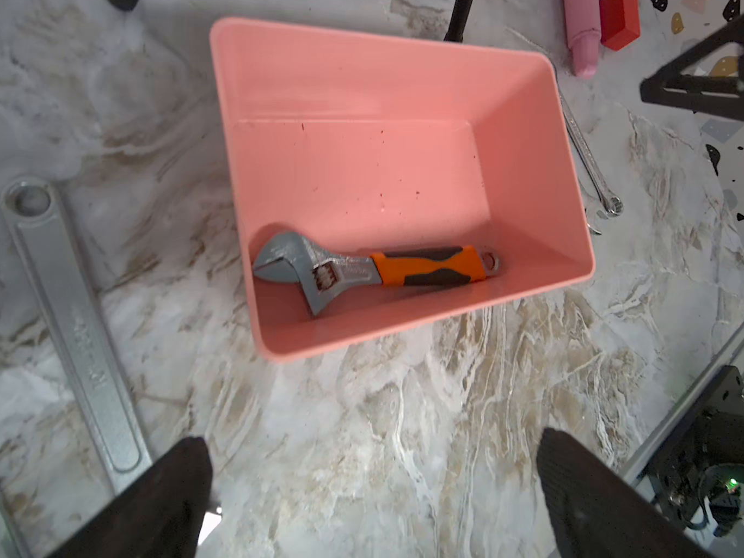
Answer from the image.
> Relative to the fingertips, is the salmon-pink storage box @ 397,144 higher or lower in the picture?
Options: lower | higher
higher
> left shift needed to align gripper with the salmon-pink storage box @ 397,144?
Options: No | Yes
No
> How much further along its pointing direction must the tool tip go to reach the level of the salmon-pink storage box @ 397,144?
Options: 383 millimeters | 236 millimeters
236 millimeters
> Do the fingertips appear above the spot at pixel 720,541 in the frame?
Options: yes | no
yes
